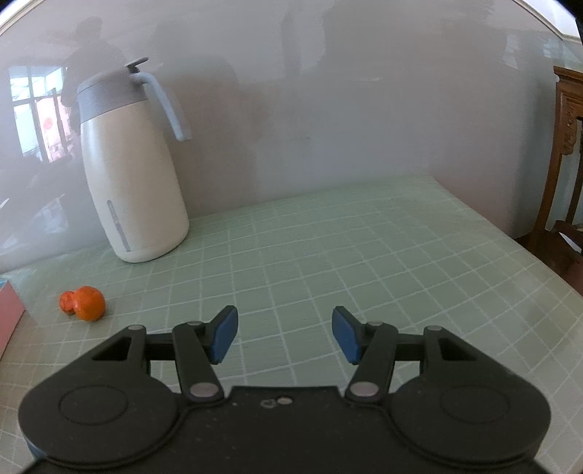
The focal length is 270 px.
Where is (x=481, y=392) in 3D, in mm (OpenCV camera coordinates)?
(48, 35, 46)

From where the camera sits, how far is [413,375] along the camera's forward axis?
0.164m

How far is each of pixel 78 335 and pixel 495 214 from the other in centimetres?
92.7

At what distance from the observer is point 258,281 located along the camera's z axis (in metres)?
0.289

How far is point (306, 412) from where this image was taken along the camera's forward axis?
50 mm

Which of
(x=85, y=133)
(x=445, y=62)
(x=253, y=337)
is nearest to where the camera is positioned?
(x=253, y=337)

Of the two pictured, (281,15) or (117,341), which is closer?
(117,341)

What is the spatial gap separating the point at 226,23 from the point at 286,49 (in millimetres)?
105

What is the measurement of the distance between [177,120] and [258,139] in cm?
16.1

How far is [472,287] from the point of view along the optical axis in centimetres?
22.9

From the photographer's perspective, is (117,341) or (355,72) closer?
(117,341)

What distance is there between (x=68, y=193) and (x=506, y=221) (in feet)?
3.614

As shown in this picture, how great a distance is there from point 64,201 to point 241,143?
36.0 centimetres

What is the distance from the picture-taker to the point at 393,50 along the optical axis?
361 mm

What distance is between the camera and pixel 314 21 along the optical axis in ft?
1.056

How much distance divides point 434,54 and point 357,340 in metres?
0.561

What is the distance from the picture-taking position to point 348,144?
442 mm

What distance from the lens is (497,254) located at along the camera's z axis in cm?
26.3

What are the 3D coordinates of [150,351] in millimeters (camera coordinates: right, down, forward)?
(-46, 36, 81)

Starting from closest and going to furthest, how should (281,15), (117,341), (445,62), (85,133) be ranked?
1. (117,341)
2. (85,133)
3. (281,15)
4. (445,62)

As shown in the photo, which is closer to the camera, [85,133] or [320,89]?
[85,133]

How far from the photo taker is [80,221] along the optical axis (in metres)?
0.415

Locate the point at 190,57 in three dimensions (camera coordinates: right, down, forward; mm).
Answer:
(-144, -292, 325)
